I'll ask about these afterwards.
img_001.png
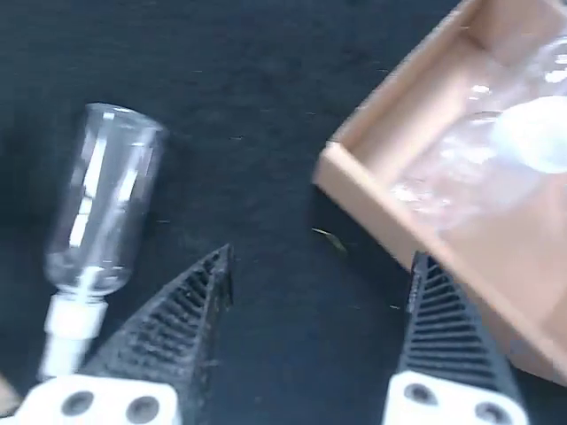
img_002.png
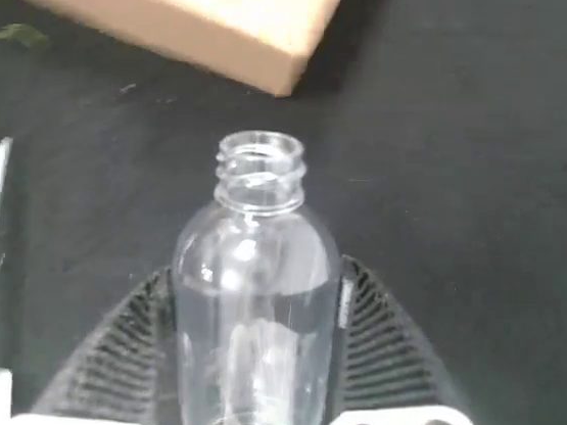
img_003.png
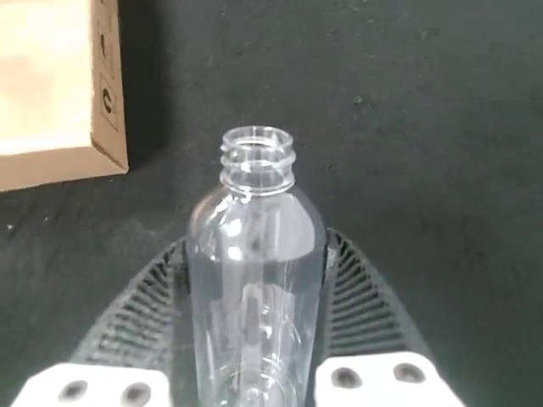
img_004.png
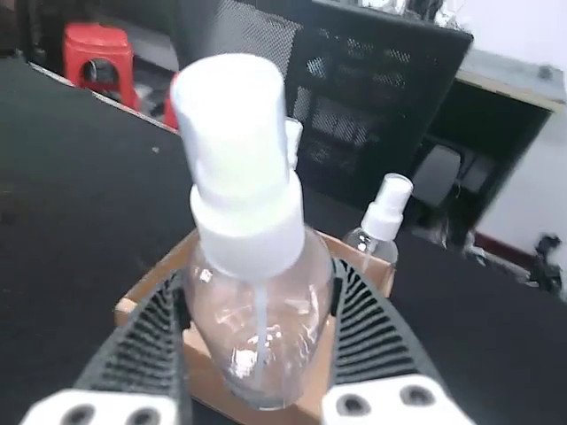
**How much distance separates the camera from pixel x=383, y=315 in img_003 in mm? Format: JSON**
{"estimate_mm": 93}

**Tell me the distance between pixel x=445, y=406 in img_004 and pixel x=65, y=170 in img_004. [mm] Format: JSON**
{"estimate_mm": 436}

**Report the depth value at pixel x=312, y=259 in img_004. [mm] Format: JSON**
{"estimate_mm": 113}

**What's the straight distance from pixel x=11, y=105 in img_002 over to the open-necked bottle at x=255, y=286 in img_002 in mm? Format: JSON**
{"estimate_mm": 162}

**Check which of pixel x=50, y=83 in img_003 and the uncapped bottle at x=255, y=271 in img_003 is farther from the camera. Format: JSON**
{"estimate": "pixel x=50, y=83 in img_003"}

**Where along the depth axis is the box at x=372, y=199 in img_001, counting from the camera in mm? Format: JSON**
{"estimate_mm": 192}

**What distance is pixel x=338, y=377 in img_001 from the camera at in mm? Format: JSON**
{"estimate_mm": 219}

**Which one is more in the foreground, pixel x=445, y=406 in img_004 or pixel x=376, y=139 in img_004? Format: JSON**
{"estimate": "pixel x=445, y=406 in img_004"}

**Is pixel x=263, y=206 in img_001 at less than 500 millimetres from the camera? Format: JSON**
{"estimate": true}

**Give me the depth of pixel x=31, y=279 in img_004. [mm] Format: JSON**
{"estimate_mm": 308}

